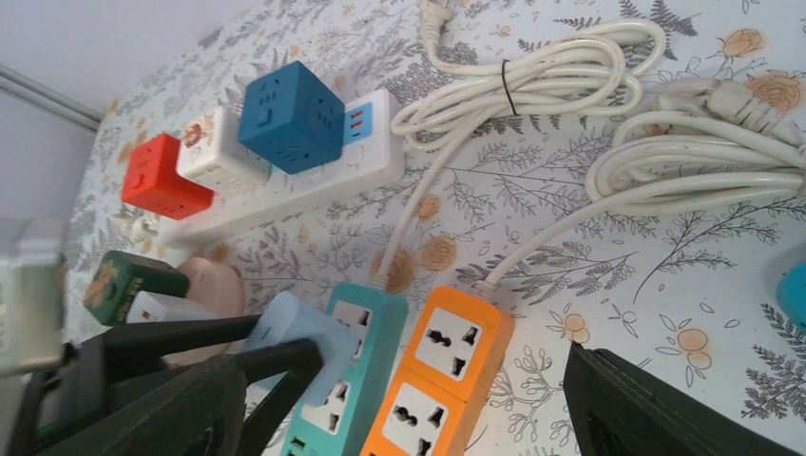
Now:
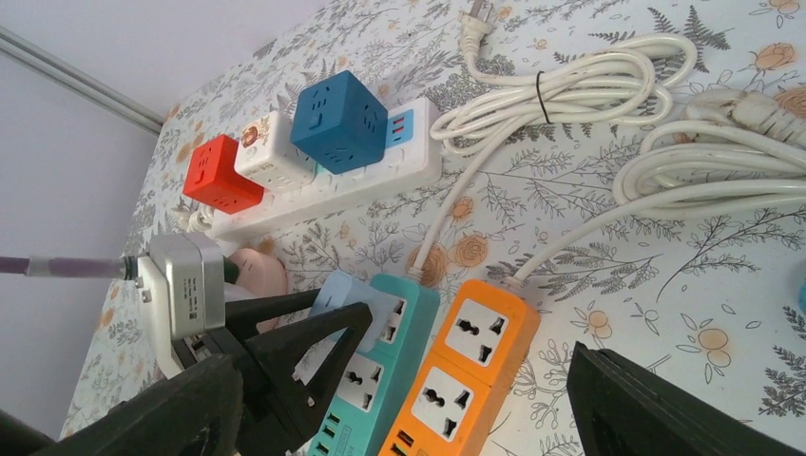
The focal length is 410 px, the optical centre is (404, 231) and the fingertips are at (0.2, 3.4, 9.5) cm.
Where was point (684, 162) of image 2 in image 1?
[658, 156]
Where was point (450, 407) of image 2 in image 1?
[424, 425]
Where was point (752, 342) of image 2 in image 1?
[732, 342]
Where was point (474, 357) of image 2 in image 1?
[447, 371]
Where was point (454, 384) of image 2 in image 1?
[427, 400]
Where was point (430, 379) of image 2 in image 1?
[400, 396]
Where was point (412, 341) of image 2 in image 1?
[379, 355]
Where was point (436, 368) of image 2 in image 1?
[407, 384]
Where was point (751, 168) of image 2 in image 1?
[724, 160]
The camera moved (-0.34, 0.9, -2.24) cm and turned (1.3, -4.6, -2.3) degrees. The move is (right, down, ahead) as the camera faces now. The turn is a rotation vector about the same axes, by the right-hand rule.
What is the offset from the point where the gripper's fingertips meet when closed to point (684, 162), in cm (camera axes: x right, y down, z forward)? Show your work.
Match in image 1: (658, 156)
Lens distortion: small
Without the rotation = (658, 156) rotated by (-1.3, 4.6, 2.3) degrees = (708, 173)
Disparity in x = 708 − 684 = 24 px
Pixels from centre = 708 − 404 = 304 px
Depth = (focal length × move right − pixels from centre × move ahead) ÷ disparity = (410 × (-0.34) − 304 × (-2.24)) ÷ 24 = (-139.4 − (-680.96)) ÷ 24 = 541.56 ÷ 24 = 22.6 cm
Right of the camera ≈ 15.7 cm
Down from the camera ≈ -3.8 cm
From the fingertips = (right, down, depth) − fingertips = (15.7, -3.8, 22.6) − (0.2, 3.4, 9.5) = (15.5, -7.2, 13.1) cm
Is that point where the fingertips would close? no
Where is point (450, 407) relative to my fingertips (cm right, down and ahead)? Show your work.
Match in image 1: (424, 425)
Lens distortion: small
Without the rotation = (424, 425) rotated by (-1.3, 4.6, 2.3) degrees = (449, 439)
Disparity in y = 439 − 407 = 32 px
Pixels from centre = 439 − 231 = 208 px
Depth = (focal length × move down − pixels from centre × move ahead) ÷ disparity = (410 × 0.9 − 208 × (-2.24)) ÷ 32 = (369 − (-465.92)) ÷ 32 = 834.92 ÷ 32 = 26.1 cm
Right of the camera = (x − centre x) × depth ÷ focal length = (450 − 404) × 26.1 ÷ 410 = 2.9 cm
Down from the camera = (y − centre y) × depth ÷ focal length = (407 − 231) × 26.1 ÷ 410 = 11.2 cm
From the fingertips = (right, down, depth) − fingertips = (2.9, 11.2, 26.1) − (0.2, 3.4, 9.5) = (2.7, 7.8, 16.6) cm
Is that point where the fingertips would close? no
